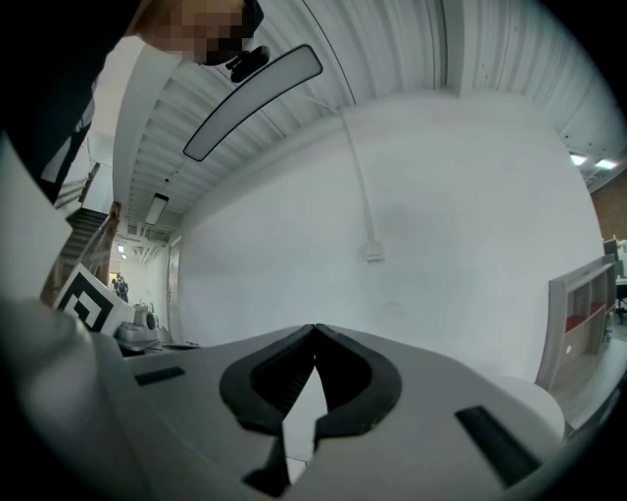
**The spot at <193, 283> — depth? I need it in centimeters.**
Maybe 160 centimeters.

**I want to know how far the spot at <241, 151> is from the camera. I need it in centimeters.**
Roughly 123 centimeters.

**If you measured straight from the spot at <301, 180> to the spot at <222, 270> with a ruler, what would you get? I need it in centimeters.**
roughly 108 centimeters

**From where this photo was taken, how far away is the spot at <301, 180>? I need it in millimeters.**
975 millimeters.

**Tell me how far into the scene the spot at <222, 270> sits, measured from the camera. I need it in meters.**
The camera is 1.27 meters from the spot at <222, 270>.

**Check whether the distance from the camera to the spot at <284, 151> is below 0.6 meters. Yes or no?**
no

